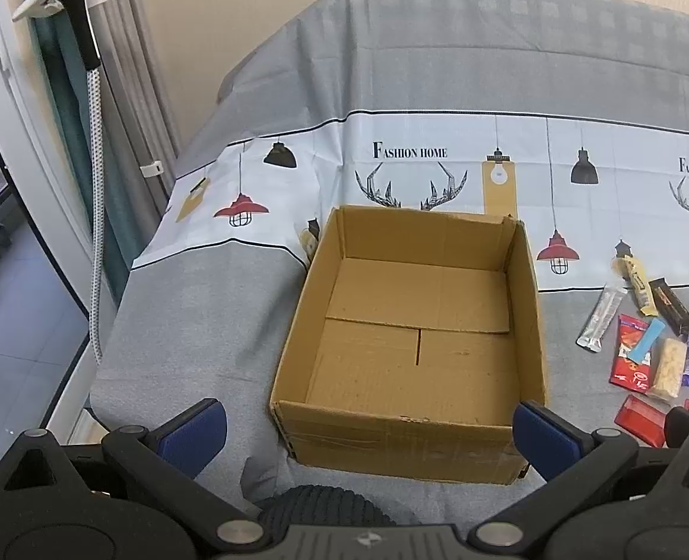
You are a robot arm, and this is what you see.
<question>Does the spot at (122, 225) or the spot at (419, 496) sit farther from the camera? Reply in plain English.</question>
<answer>Probably the spot at (122, 225).</answer>
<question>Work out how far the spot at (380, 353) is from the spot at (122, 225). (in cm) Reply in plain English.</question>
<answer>69.1 cm or so.</answer>
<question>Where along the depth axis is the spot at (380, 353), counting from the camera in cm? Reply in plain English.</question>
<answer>Close to 58.3 cm.</answer>
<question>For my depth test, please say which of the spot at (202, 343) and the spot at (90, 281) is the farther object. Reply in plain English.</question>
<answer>The spot at (90, 281), by depth.</answer>
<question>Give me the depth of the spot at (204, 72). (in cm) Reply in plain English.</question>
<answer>It's about 98.3 cm away.</answer>
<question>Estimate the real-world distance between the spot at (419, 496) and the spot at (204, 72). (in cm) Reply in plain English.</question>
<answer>About 102.9 cm apart.</answer>
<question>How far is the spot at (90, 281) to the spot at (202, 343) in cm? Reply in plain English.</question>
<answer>About 85.7 cm apart.</answer>
